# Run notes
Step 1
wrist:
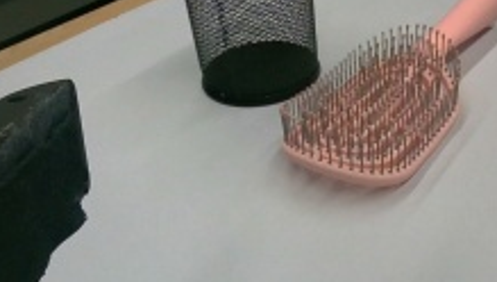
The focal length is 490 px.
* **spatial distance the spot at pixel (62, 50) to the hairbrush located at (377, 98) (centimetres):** 30
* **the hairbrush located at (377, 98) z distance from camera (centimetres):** 27
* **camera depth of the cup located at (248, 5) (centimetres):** 28
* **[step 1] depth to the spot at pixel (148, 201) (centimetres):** 26
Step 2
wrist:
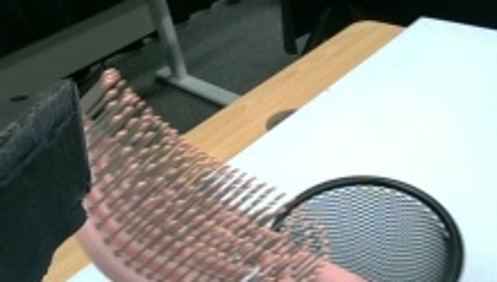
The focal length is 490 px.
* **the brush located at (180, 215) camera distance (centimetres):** 18
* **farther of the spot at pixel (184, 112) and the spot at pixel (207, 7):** spot at pixel (207, 7)
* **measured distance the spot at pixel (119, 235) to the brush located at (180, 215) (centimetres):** 3
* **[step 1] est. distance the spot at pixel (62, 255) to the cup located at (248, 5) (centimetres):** 16
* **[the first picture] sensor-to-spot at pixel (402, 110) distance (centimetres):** 26
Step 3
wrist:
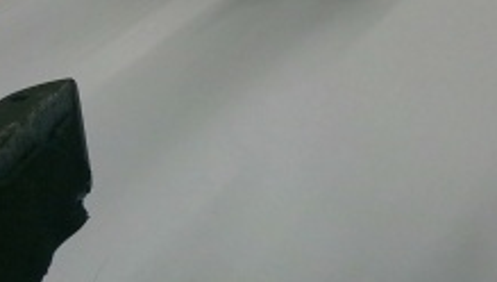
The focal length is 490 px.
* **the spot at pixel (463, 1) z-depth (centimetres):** 23
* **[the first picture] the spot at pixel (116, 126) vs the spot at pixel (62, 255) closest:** spot at pixel (62, 255)
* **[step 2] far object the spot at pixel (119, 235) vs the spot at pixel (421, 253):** spot at pixel (421, 253)
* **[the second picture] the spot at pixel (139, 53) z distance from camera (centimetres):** 233
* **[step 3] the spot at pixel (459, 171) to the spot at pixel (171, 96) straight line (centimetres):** 13
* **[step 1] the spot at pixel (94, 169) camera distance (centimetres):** 29
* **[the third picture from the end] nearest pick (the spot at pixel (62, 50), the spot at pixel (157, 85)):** spot at pixel (157, 85)
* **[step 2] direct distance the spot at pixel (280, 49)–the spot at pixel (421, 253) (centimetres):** 186
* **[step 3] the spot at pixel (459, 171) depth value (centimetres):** 16
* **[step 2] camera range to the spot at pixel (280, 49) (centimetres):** 206
